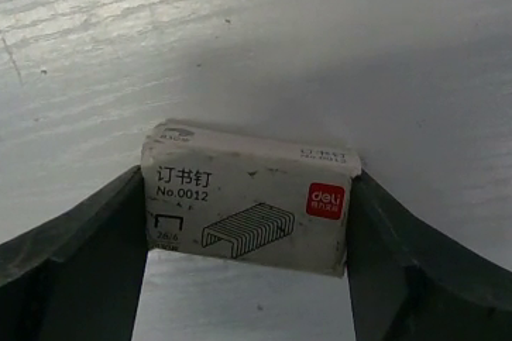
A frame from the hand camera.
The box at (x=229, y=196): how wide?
3.0 cm

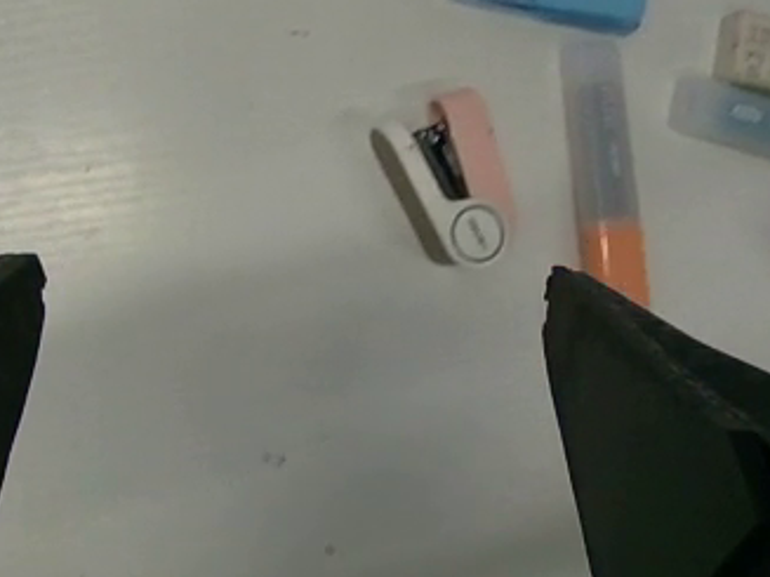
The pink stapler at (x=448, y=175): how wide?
4.0 cm

